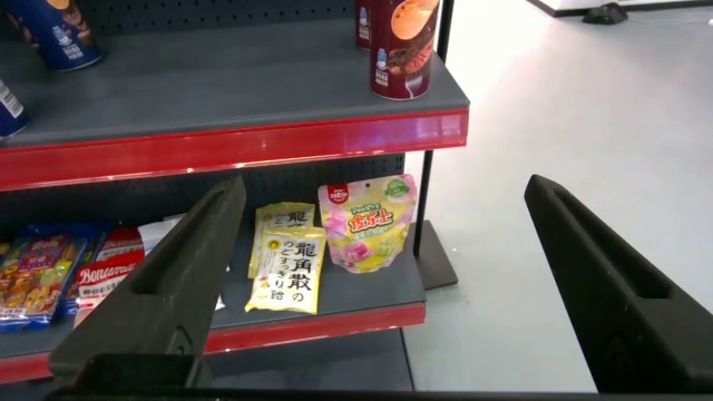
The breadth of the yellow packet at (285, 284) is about 12.1 centimeters.
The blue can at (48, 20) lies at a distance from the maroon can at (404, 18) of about 42.7 centimeters.
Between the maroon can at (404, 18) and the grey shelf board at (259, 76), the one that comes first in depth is the maroon can.
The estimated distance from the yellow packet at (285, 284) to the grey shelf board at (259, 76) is 40.5 centimeters.
